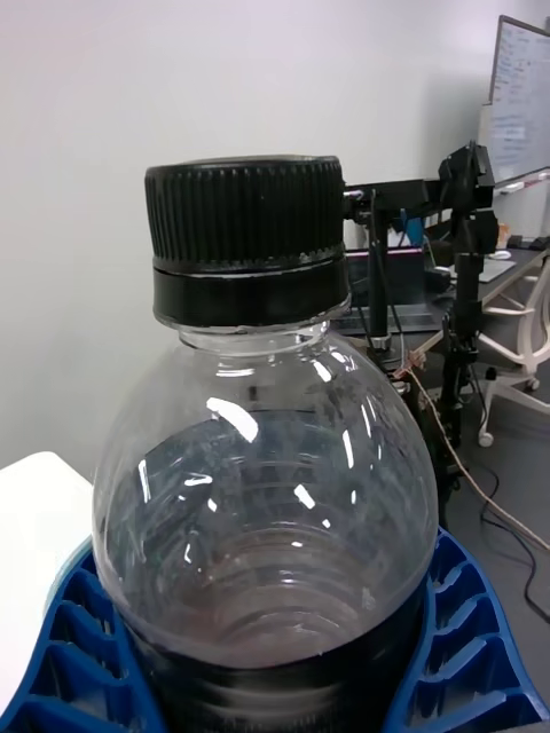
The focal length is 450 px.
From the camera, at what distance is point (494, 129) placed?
2751 mm

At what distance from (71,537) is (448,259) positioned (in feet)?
6.517

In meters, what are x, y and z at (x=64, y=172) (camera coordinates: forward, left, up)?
(1.270, 0.586, 0.565)

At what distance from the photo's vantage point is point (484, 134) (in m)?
2.696

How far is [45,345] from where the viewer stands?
1.358 m

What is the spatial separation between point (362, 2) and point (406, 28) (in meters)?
0.381

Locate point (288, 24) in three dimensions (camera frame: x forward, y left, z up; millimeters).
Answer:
(1685, -68, 1313)

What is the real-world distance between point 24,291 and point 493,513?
178.8 cm

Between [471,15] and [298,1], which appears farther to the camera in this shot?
[471,15]

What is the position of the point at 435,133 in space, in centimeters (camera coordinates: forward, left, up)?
(264.0, -98.2, 140.6)

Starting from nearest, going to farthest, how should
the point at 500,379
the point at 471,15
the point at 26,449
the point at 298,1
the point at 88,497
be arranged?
the point at 88,497 < the point at 26,449 < the point at 298,1 < the point at 500,379 < the point at 471,15

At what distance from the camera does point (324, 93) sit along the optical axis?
1.913 meters

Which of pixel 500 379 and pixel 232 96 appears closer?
pixel 232 96

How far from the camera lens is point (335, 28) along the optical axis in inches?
73.25

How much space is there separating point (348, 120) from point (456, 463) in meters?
1.843

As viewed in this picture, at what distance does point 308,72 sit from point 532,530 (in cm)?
198.0

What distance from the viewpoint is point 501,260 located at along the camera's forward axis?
2212mm

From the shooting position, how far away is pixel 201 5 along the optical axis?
1.426 meters

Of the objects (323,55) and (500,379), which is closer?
(323,55)

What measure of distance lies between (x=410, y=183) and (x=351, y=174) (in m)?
1.710

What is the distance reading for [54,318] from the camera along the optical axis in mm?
1357

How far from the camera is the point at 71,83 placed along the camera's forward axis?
1222 millimetres

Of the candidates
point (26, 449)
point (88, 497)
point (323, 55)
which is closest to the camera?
point (88, 497)
